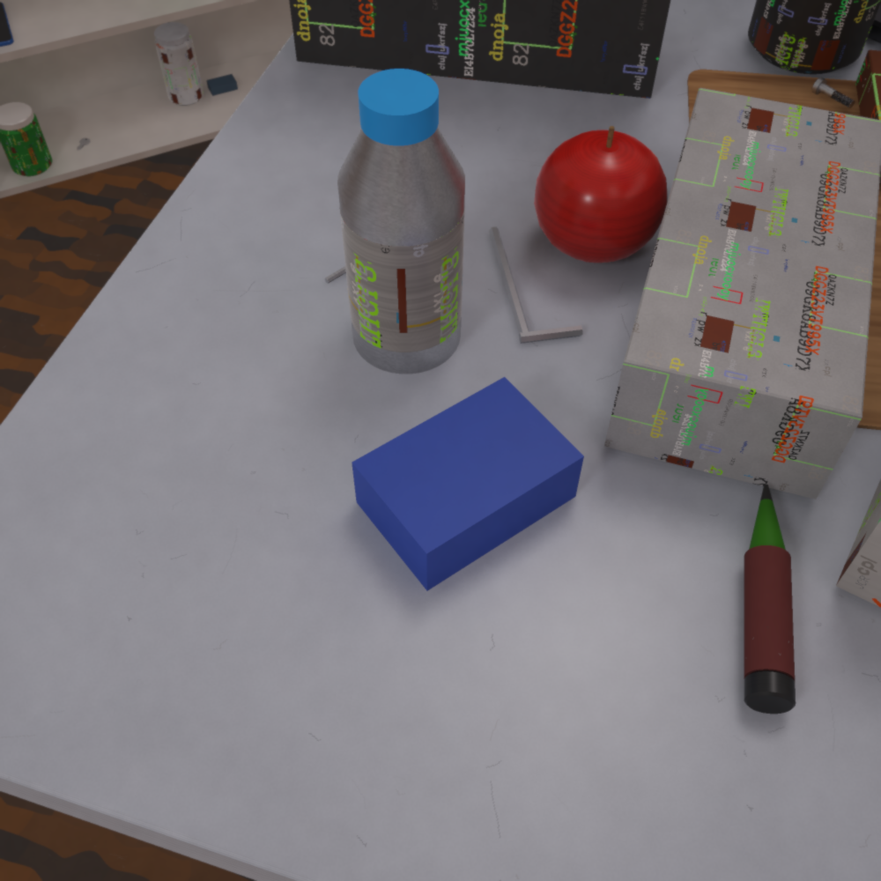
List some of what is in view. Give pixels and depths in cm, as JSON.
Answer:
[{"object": "bolt", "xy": [831, 92], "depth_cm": 57.1}, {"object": "marker", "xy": [768, 616], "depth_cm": 35.6}]

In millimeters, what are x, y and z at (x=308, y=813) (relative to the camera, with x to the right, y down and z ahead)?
(-45, 127, 329)

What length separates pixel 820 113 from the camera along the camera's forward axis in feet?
1.55

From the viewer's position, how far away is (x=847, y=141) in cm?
46.0

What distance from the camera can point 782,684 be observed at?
13.38 inches

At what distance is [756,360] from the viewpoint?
1.233 feet

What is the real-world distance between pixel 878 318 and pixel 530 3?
10.20 inches

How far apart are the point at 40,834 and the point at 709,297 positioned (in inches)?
43.82

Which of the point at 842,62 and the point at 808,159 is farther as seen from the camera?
the point at 842,62

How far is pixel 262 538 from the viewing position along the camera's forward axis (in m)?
0.40

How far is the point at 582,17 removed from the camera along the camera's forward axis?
54.8cm

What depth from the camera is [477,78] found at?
0.59 m

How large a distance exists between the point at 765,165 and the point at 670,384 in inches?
5.54

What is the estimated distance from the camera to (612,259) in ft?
1.56

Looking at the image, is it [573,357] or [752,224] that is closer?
[752,224]

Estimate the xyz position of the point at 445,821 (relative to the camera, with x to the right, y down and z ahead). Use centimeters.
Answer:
(0.2, 12.9, 32.8)

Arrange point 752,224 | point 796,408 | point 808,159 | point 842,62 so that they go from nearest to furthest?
point 796,408 → point 752,224 → point 808,159 → point 842,62

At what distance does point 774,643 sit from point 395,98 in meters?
0.24
